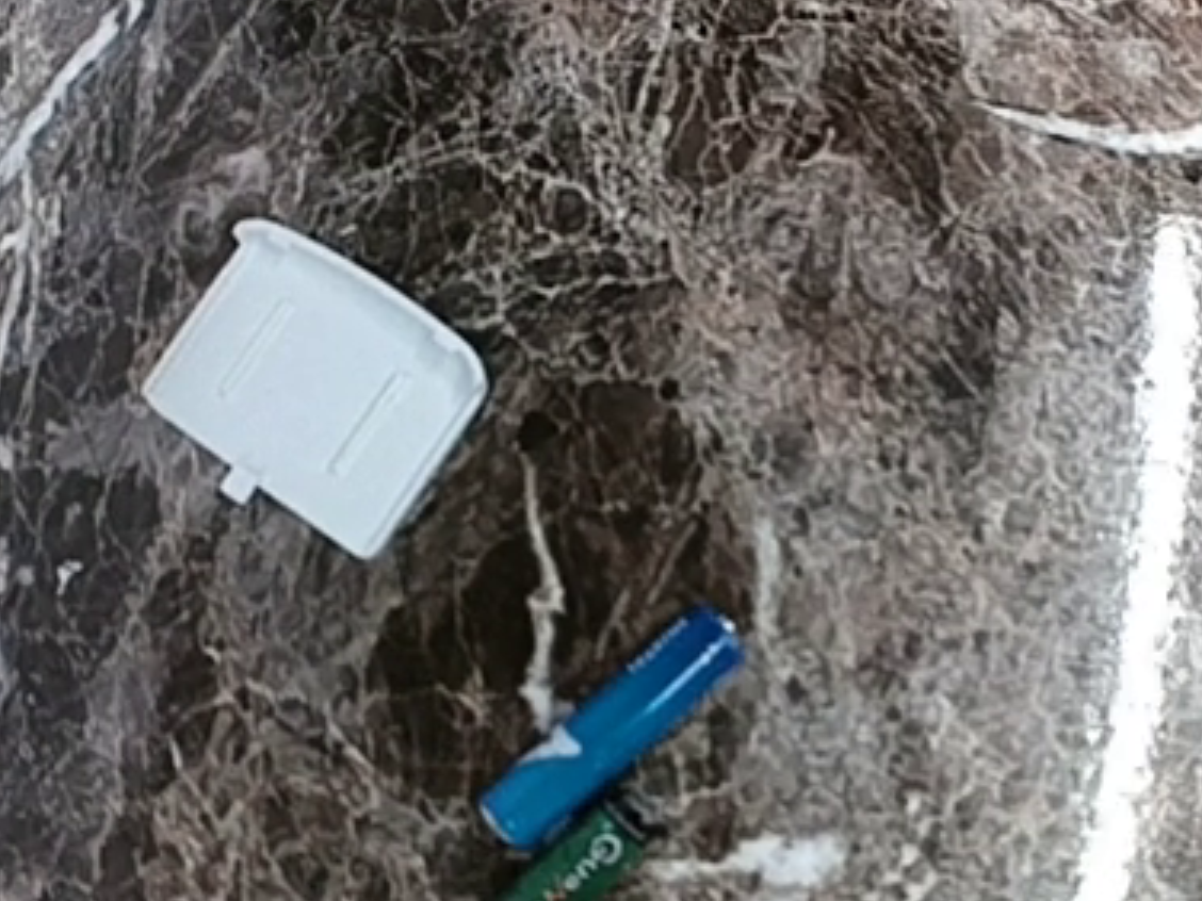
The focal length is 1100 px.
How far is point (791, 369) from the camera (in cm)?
16.2
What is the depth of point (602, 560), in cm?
16.0
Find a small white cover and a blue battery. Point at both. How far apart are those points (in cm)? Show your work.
Small white cover: at (334, 394), depth: about 16.2 cm
Blue battery: at (695, 656), depth: about 14.9 cm
Difference across the image: about 6.6 cm
Depth difference = 16.2 - 14.9 = 1.3 cm
Straight-line distance = sqrt(difference across the image^2 + depth difference^2) = sqrt(6.6^2 + 1.3^2) = 6.7 cm
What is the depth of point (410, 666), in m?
0.160
